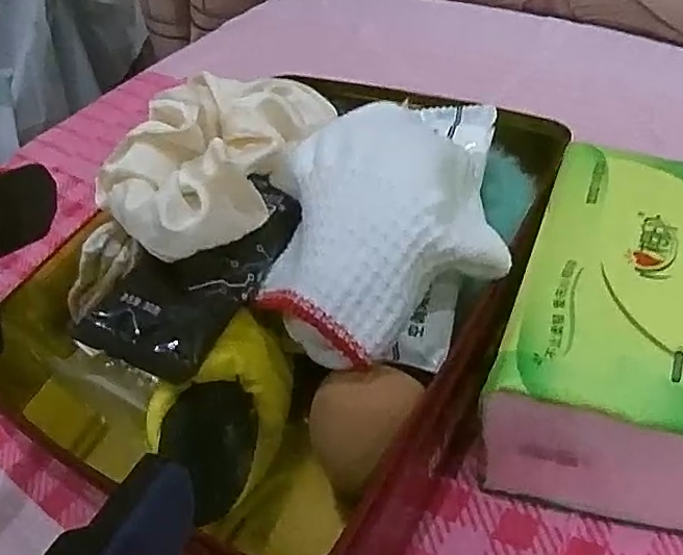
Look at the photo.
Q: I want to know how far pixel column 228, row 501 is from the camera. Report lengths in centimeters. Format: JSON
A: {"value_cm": 20.2}
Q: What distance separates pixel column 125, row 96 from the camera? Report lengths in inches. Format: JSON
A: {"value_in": 19.2}
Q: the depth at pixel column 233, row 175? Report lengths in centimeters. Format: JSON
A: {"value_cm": 21.4}
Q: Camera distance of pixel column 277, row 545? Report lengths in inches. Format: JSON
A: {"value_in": 8.0}
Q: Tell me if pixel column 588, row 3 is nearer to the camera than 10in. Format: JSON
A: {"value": false}
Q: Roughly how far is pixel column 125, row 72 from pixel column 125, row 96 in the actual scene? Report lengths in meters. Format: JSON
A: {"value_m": 0.527}
